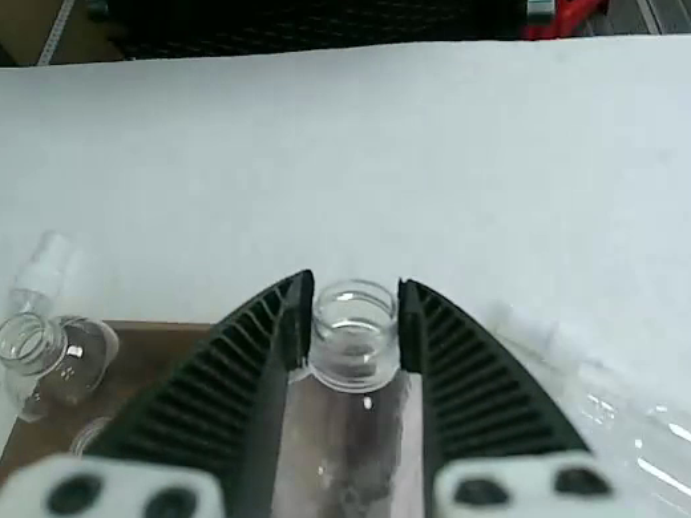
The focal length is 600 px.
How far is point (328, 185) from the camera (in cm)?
37.6
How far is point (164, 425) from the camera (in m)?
0.087
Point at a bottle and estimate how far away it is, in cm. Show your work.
Location: (56, 360)
Edge pixels: (6, 374), (115, 334)
Apparent size = √((115 − 6)² + (374 − 334)²) = 116 px
Real size ≈ 4.2 cm
Distance from the camera = focal length × real size ÷ apparent size = 600 × 4.2 ÷ 116 = 21.7 cm
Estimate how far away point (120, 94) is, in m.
0.435
